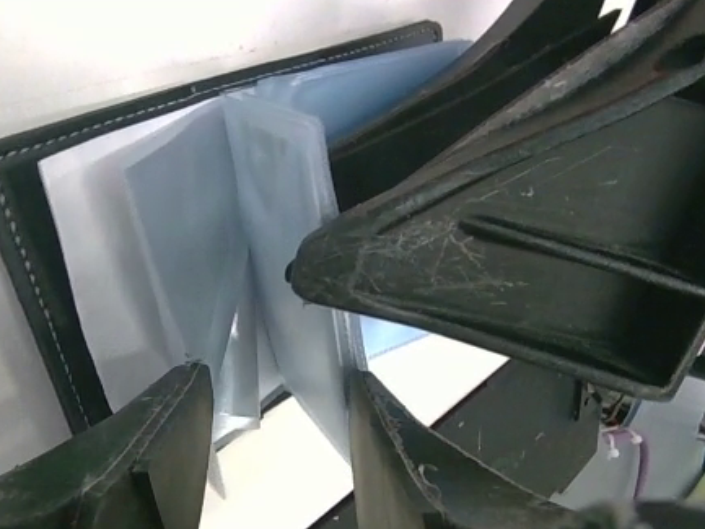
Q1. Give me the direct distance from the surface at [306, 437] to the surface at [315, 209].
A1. 11.4 cm

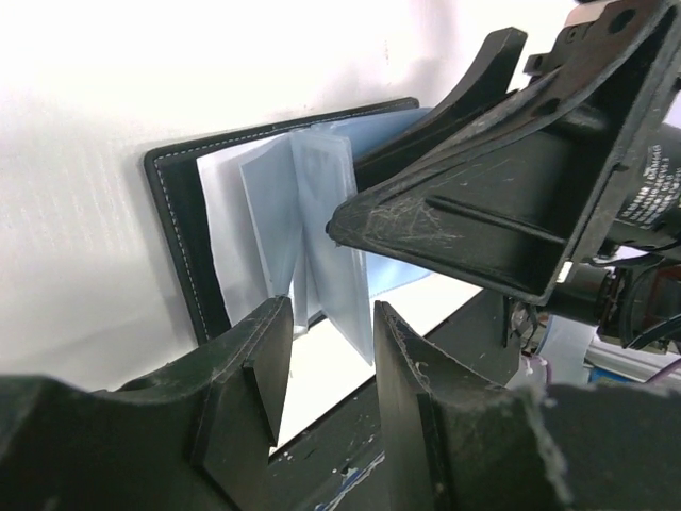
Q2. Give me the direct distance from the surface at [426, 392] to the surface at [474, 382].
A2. 1.2 cm

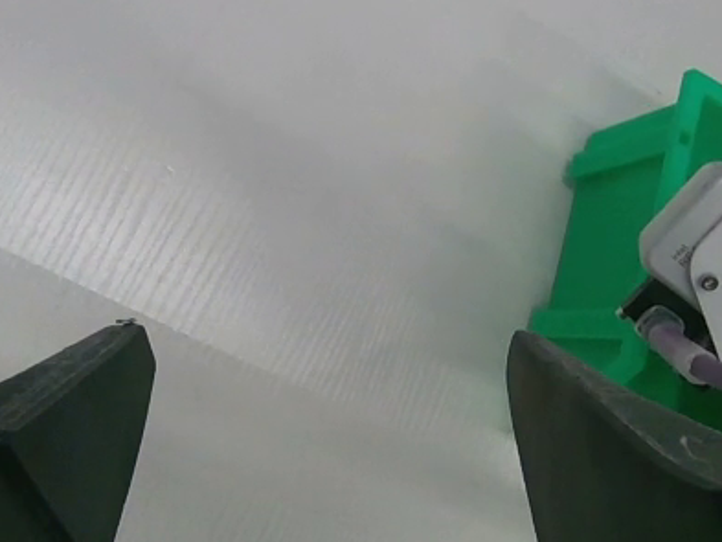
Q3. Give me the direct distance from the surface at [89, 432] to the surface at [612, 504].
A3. 7.9 cm

